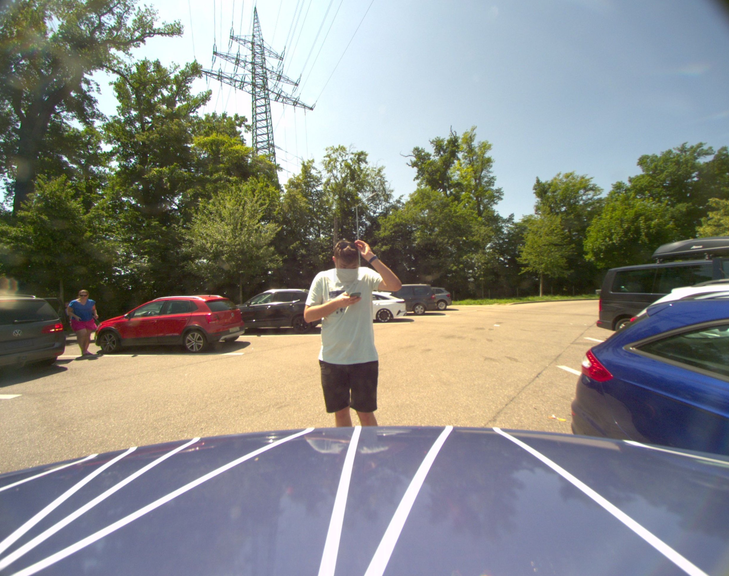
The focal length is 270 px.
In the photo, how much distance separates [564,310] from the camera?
1654 cm

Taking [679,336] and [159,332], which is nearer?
[679,336]

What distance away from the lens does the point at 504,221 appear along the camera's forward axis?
40.1 m

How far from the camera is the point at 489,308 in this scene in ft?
62.2

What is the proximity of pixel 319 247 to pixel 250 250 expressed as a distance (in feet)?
28.0

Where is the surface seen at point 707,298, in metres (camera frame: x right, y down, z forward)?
(4.26, 0.13, 3.43)

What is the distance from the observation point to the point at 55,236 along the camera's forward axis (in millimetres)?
11184

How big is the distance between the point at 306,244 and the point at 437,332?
78.2 ft

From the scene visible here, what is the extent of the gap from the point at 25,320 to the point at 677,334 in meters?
9.65

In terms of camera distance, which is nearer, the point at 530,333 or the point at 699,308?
the point at 699,308

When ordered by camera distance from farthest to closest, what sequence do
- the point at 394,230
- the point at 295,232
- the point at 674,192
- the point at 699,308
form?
the point at 674,192, the point at 394,230, the point at 295,232, the point at 699,308

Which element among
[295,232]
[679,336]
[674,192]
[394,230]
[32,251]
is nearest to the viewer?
[679,336]

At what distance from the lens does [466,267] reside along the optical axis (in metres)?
29.1

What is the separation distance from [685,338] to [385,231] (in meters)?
27.3

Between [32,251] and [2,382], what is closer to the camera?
[2,382]

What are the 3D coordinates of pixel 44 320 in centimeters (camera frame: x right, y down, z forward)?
(-674, 68, 553)

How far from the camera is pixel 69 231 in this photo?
11549 mm

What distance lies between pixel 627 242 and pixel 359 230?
80.9 feet

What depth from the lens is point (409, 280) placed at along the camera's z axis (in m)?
28.8

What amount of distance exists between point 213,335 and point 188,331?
0.60 metres

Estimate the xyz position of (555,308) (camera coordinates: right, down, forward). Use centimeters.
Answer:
(1269, 134, 1817)

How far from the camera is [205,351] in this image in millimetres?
6764

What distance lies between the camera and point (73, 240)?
37.5 ft
